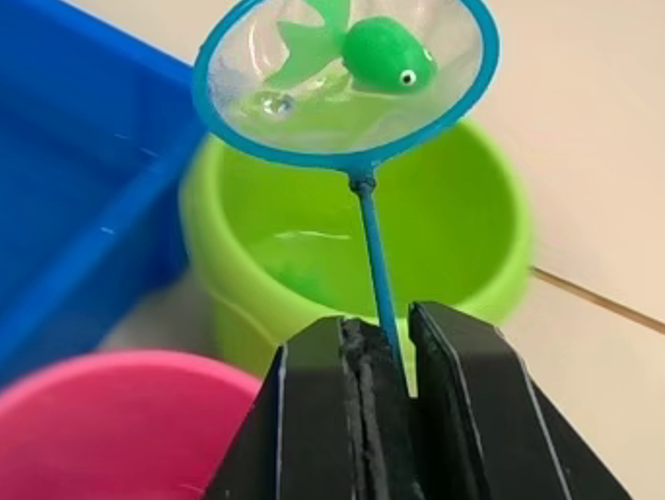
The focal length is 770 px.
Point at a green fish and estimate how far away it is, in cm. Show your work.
Pixel: (385, 53)
Edge pixels: (279, 29), (413, 36)
Apparent size = √((413 − 279)² + (36 − 29)²) = 134 px
True size ≈ 3.4 cm
Depth = focal length × true size / apparent size = 770 × 3.4 / 134 = 19.5 cm
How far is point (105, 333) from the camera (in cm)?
26.0
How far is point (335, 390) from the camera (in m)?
0.069
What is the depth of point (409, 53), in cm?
18.1
